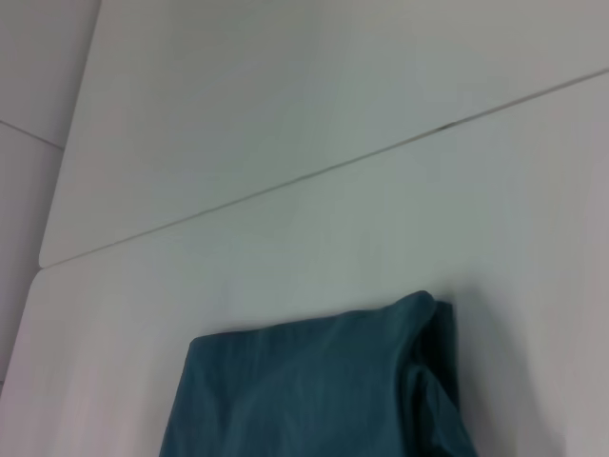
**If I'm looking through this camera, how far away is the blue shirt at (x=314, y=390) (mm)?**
395 millimetres or so.

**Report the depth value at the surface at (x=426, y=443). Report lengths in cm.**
It's 32.0 centimetres away.

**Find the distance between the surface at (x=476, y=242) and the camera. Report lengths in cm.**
Around 37.4 centimetres.

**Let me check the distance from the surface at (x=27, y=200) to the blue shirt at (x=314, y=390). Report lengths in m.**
Around 0.696 metres.

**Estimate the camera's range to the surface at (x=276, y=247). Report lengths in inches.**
Depth: 19.9 inches.

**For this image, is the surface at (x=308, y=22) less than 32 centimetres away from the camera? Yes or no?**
no

